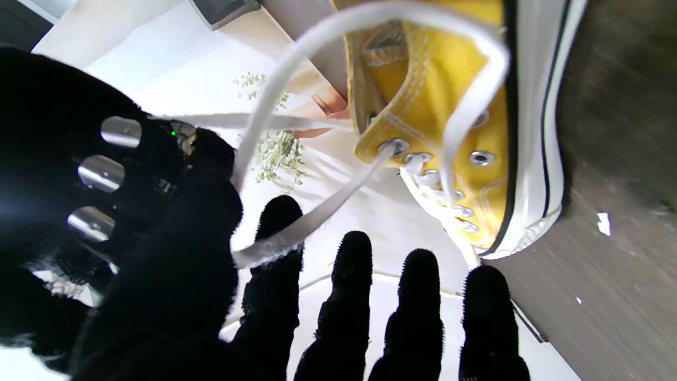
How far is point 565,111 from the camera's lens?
10.3cm

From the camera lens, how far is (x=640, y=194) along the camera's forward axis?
0.321 feet

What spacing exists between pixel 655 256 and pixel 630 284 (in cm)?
3.5

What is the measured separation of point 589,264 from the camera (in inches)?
6.13

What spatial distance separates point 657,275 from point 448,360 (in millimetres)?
345

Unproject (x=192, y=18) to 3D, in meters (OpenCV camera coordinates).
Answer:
(-0.306, -0.422, 0.648)

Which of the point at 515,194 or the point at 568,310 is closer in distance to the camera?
the point at 515,194

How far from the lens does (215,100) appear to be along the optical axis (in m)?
0.574

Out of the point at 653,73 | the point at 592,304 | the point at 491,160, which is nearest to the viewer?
the point at 653,73

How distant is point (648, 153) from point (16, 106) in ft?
0.650

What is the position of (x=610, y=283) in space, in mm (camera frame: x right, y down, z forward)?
(149, 41, 150)

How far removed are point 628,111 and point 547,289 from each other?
203 millimetres

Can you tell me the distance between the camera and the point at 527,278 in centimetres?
26.3

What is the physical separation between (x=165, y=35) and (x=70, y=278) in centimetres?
71.1

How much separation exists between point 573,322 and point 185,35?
0.805 m

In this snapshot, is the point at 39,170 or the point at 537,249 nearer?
the point at 39,170

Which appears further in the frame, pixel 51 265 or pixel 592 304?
pixel 592 304

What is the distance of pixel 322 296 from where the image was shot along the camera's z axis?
1.461 ft

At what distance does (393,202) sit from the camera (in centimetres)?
46.9

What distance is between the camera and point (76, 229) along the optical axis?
9.2 centimetres

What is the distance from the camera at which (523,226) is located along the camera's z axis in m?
0.126

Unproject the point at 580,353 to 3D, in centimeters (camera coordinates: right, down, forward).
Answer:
(23.5, 13.7, 26.4)

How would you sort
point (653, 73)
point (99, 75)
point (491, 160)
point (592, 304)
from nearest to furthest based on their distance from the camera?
point (653, 73) < point (491, 160) < point (592, 304) < point (99, 75)
